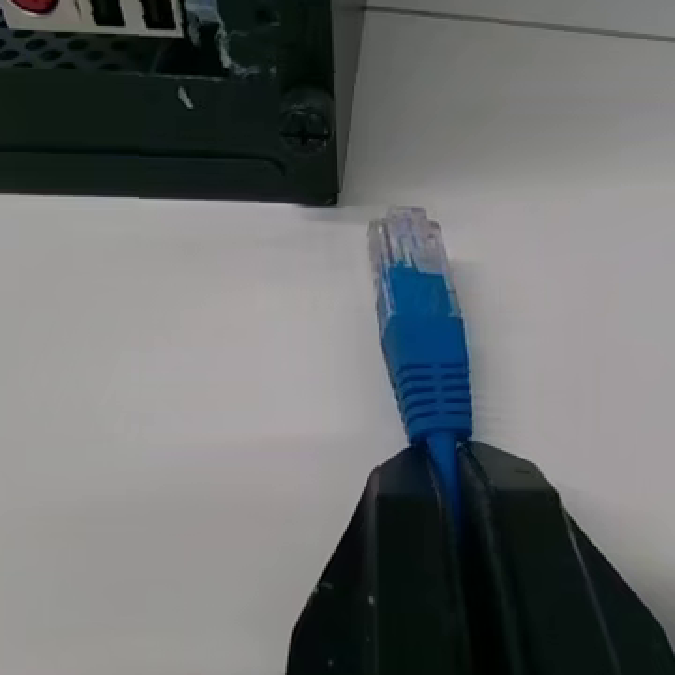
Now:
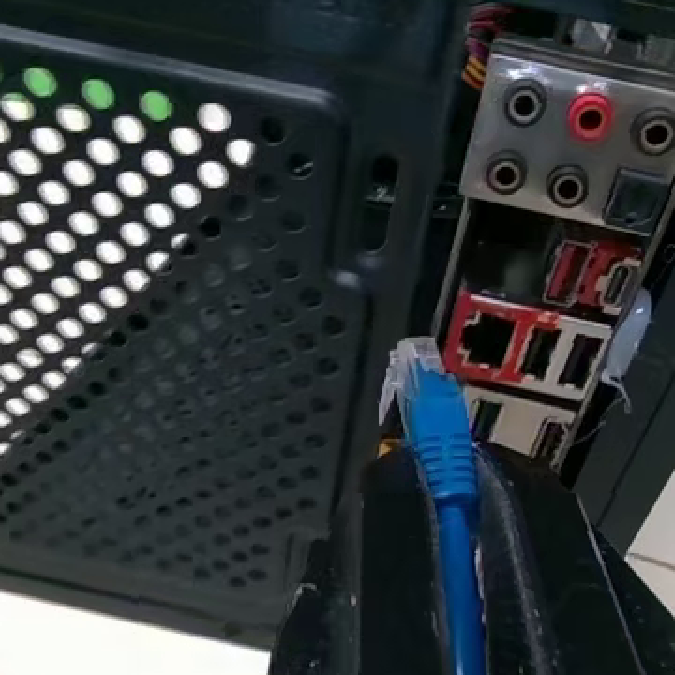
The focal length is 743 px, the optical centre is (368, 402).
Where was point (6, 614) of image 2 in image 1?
out of view
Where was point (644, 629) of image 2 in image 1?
on the gripper
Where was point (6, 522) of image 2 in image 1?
out of view
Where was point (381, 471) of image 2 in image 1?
on the gripper
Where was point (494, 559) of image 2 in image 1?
on the gripper
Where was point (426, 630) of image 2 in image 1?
on the gripper
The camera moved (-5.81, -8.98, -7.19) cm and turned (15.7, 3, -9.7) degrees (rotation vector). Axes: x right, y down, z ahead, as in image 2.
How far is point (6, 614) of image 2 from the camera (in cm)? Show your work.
In image 1: out of view, so can't triangulate
Depth ≈ 22.4 cm
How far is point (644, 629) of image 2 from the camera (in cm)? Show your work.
In image 1: it moves with the camera, so can't triangulate
Depth ≈ 6.5 cm
